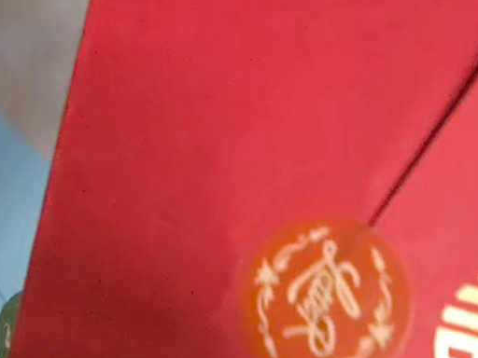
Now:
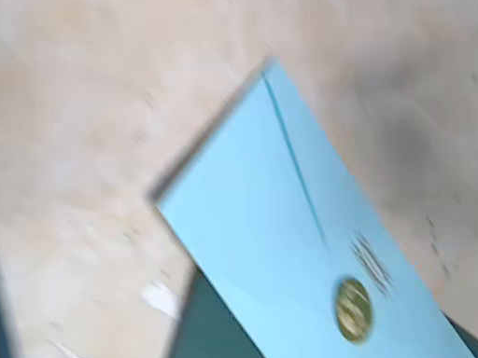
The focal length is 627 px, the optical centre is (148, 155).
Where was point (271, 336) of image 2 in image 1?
out of view
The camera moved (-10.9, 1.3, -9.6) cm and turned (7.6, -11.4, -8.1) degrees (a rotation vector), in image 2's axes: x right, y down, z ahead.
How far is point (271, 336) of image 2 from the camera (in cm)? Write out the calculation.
Match in image 1: out of view, so can't triangulate
Depth by eye ≈ 28.0 cm
